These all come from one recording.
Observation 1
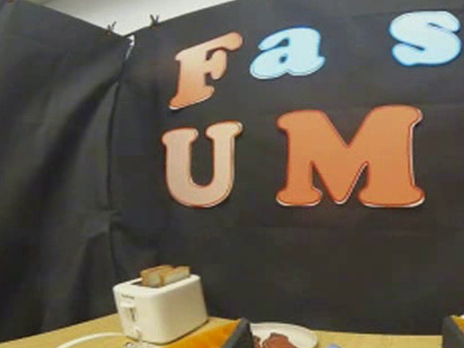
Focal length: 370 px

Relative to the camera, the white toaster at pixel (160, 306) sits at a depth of 0.690 metres.
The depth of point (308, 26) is 0.908 metres.
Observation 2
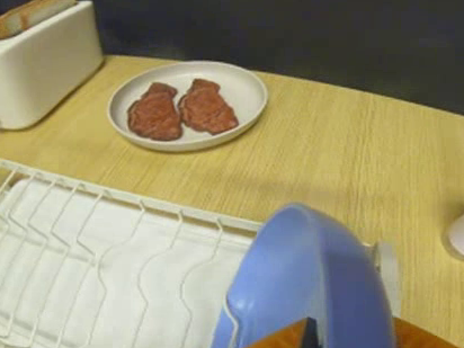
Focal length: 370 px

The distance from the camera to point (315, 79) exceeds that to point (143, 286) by 0.220 metres.
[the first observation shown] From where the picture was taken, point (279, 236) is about 0.864 metres away.
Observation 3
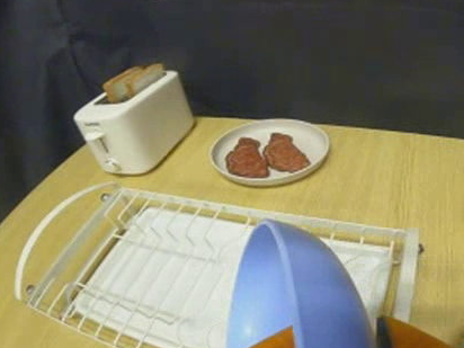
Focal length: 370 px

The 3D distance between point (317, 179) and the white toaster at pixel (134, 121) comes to 0.316 metres.
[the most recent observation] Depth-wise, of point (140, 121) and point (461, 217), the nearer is point (461, 217).
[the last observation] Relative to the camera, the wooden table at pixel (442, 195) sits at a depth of 0.471 metres.
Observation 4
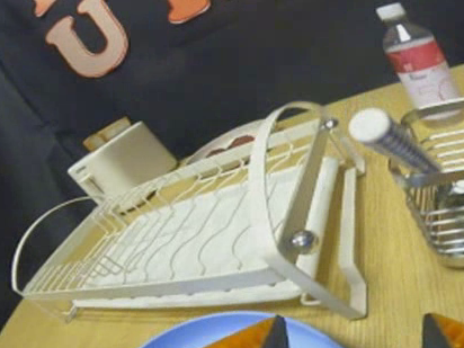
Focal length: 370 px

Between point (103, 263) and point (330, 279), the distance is 0.434 metres.
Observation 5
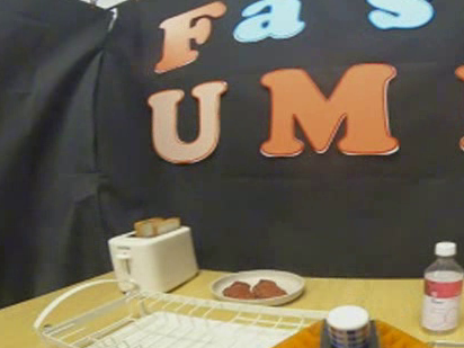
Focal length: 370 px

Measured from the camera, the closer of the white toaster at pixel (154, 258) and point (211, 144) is the white toaster at pixel (154, 258).
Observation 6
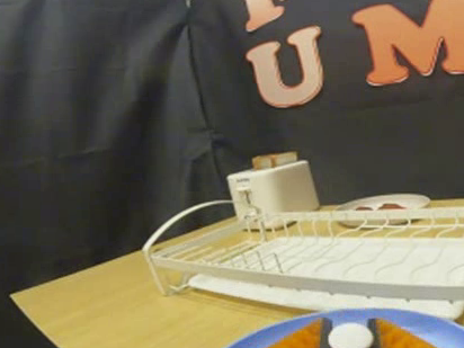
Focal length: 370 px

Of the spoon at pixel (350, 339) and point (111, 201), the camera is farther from point (111, 201).
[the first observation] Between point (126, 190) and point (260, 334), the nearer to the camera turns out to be point (260, 334).
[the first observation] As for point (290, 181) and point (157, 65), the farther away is point (157, 65).
